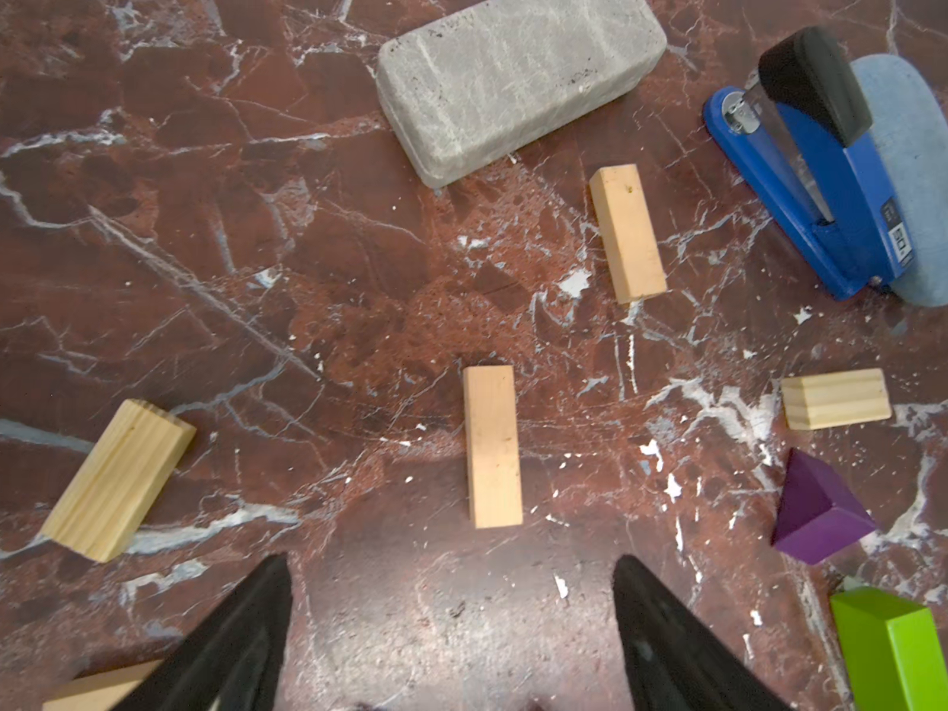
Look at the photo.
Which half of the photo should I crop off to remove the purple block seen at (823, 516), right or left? right
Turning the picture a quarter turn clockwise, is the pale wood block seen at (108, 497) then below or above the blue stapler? above
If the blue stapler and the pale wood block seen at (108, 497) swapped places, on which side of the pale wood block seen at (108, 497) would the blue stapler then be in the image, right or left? left
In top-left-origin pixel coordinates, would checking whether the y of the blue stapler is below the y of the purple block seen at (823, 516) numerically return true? yes
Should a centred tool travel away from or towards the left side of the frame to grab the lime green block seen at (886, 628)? away from
